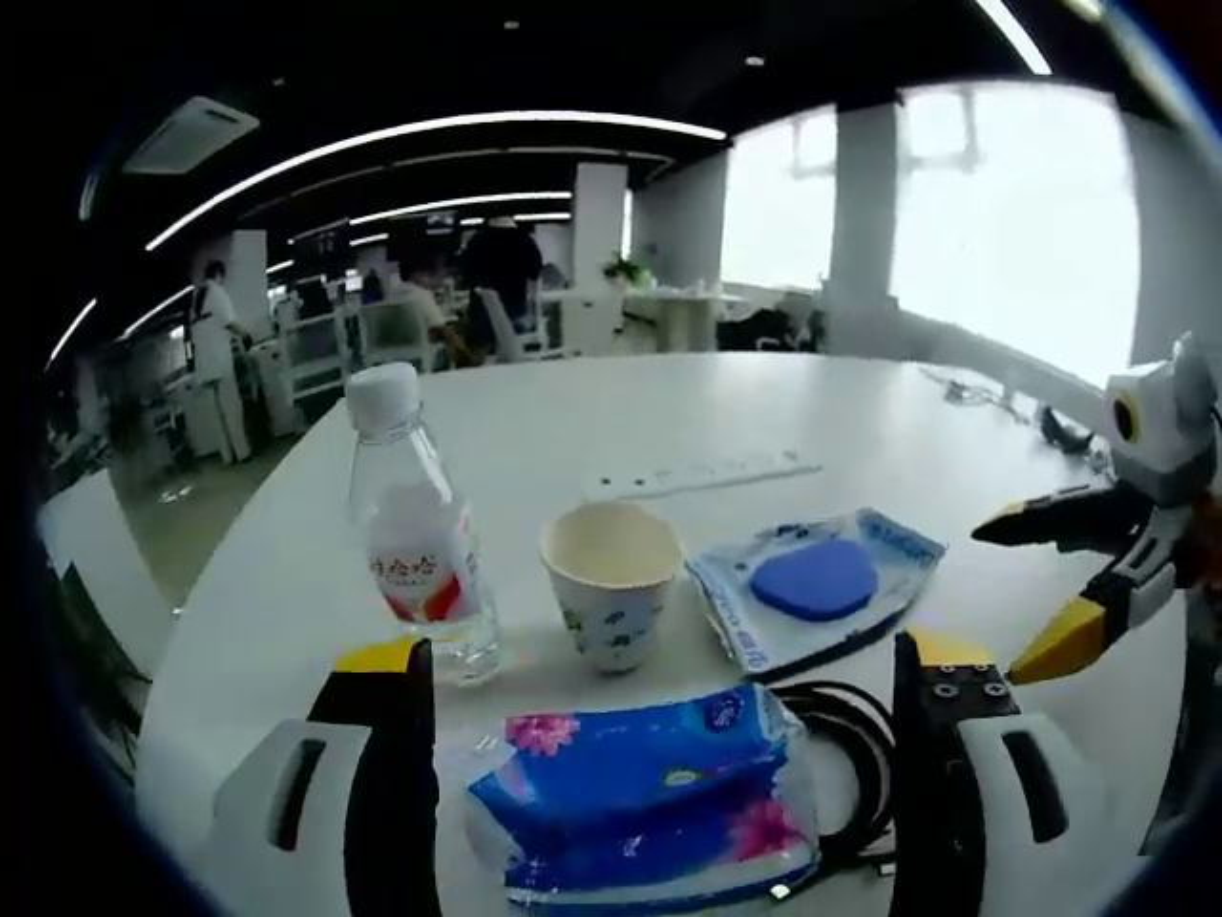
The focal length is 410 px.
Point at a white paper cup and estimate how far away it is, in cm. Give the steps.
Location: (613, 558)
Edge pixels: (594, 504), (646, 651)
Size in the image = sqrt((646 - 594)^2 + (651 - 504)^2) = 156 px
Physical size: about 8.9 cm
Depth = focal length * physical size / size in the image = 410 * 8.9 / 156 = 23.4 cm
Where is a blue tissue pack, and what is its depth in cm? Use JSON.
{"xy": [669, 807], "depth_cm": 11.9}
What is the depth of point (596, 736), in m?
0.17
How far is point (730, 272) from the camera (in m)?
3.98
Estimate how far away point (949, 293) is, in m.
1.81
